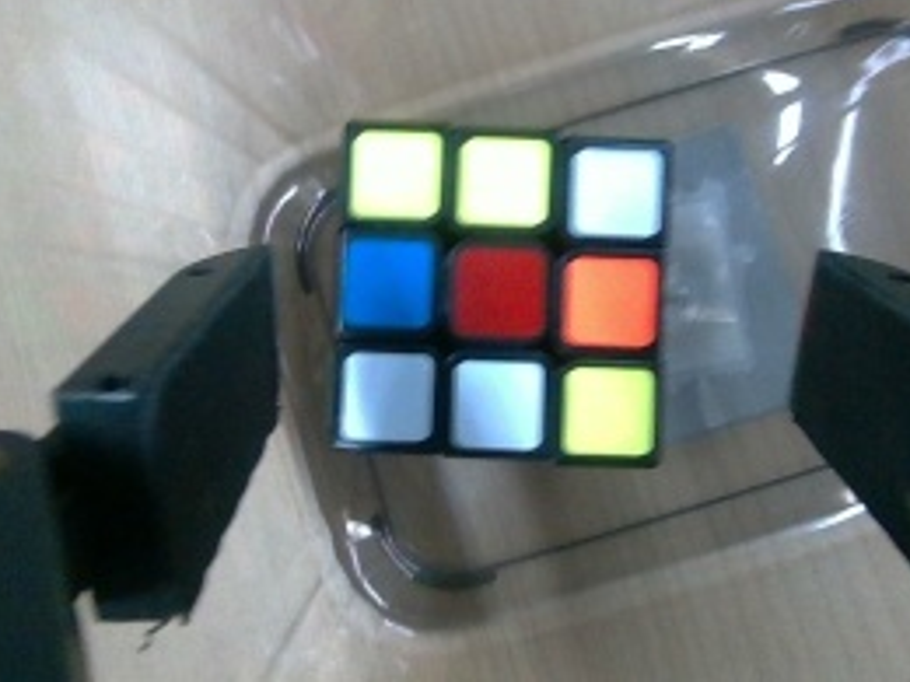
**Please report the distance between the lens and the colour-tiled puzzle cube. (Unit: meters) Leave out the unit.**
0.129

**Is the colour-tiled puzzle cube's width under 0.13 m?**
yes

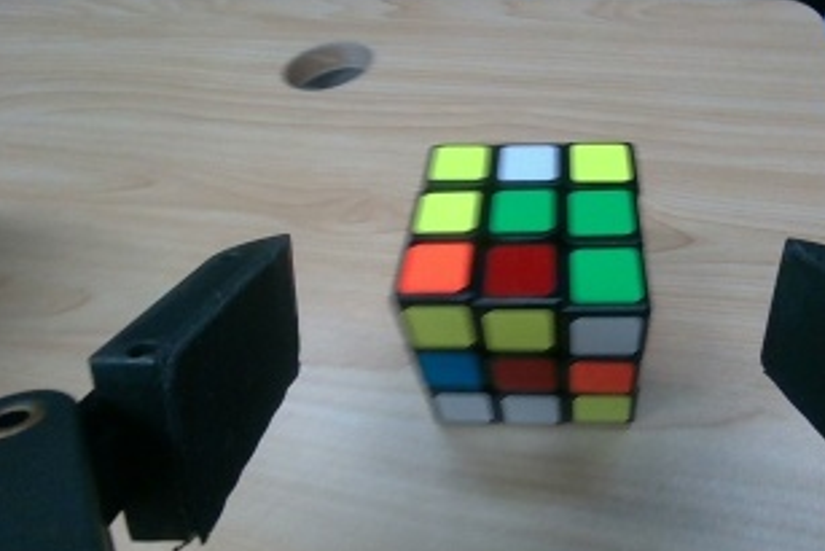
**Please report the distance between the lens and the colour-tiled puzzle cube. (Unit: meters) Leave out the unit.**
0.126

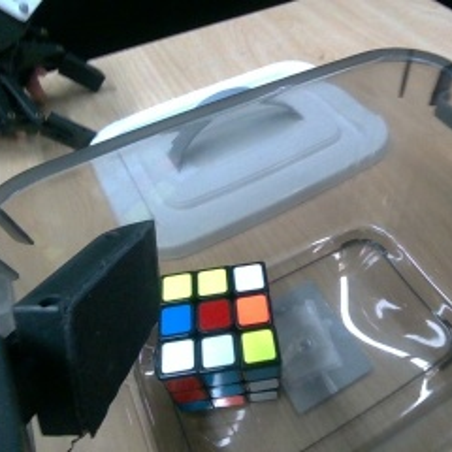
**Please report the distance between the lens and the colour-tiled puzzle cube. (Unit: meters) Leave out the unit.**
0.184

